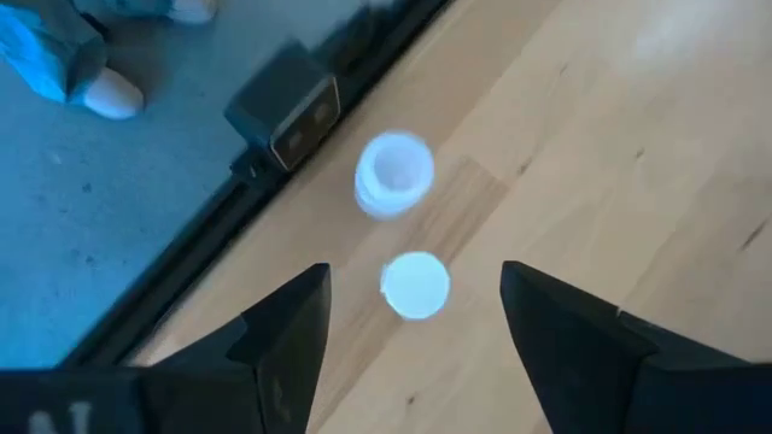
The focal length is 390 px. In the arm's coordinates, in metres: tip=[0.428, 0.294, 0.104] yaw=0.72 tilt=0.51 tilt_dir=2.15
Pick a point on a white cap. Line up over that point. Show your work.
White cap: pixel (414, 277)
Going straight down, the gripper lands at: (403, 281)
Error right in the image ≈ 0.005 m
Error up in the image ≈ 0.001 m
Image right, in the arm's axes = (cos(yaw), sin(yaw)) = (cos(0.72), sin(0.72)) = (0.752, 0.659)
Image up, in the arm's axes = (-sin(yaw), cos(yaw)) = (-0.659, 0.752)
Move = error right · image right + error up · image up = 0.005 · (0.752, 0.659) + 0.001 · (-0.659, 0.752) = (0.003, 0.004) m
New position = tip + move = (0.428, 0.294) + (0.003, 0.004) = (0.431, 0.298) m
Length of the move = √(0.003² + 0.004²) = 0.005 m
Already lined up (within 0.02 m)? 0.005 < 0.02, so yes
